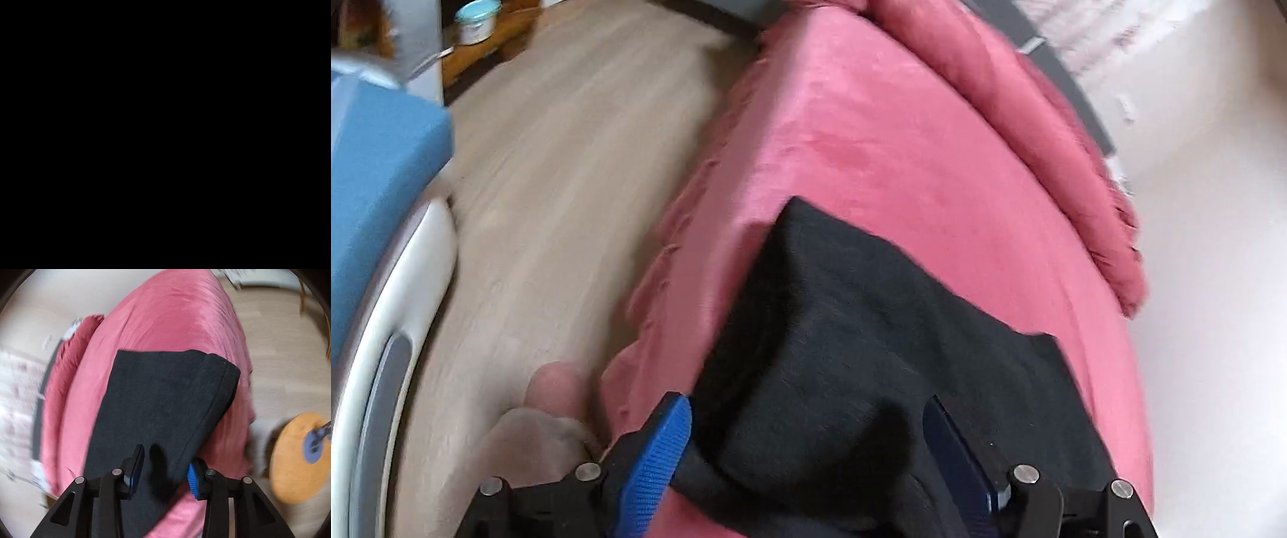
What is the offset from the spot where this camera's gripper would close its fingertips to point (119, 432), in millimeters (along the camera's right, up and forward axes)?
(-60, 11, 32)

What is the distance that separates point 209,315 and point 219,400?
0.561 ft

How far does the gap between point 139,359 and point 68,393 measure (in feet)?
2.883

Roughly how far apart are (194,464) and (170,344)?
170mm

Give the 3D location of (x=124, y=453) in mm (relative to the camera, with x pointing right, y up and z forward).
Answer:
(-49, -50, 149)

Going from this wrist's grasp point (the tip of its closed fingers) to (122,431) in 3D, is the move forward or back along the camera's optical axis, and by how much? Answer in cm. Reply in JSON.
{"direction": "forward", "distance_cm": 2.9}

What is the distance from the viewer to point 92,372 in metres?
0.386

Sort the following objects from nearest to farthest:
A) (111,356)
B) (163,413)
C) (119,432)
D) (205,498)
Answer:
(205,498), (163,413), (119,432), (111,356)

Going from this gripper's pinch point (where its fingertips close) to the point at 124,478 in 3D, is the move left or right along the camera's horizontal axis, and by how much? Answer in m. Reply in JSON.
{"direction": "left", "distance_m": 0.026}

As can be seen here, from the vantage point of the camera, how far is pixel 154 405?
0.456 feet

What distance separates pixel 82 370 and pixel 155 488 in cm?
71.1

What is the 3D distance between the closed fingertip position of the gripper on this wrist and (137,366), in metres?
0.120

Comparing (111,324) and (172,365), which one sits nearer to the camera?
(172,365)

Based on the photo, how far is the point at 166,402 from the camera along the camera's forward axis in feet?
0.431

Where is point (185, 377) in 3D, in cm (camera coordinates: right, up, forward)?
(2.3, 3.7, 12.5)

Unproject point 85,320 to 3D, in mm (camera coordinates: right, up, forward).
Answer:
(-667, 801, 730)

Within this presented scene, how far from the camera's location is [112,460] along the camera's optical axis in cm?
15.7

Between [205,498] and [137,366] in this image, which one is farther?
[137,366]

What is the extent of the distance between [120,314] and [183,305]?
400 mm

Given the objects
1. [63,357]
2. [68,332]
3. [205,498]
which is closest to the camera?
[205,498]

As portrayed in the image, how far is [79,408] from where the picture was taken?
39.0 centimetres

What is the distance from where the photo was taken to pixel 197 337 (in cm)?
15.4

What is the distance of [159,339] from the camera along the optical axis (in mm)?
195

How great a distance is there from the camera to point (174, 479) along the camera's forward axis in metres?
0.102

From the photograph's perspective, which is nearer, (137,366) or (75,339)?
(137,366)

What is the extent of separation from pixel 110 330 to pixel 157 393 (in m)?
0.488

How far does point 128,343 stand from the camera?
269mm
